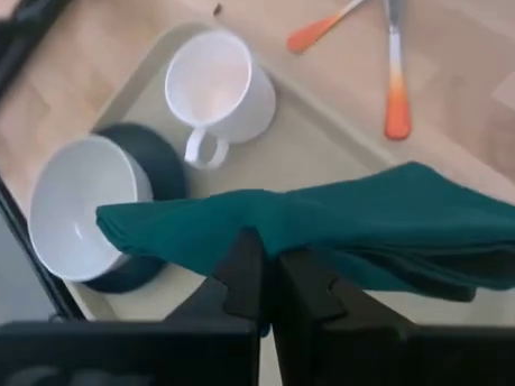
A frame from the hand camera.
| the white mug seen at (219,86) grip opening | 3.3 inches |
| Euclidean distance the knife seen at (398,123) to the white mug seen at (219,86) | 6.7 inches |
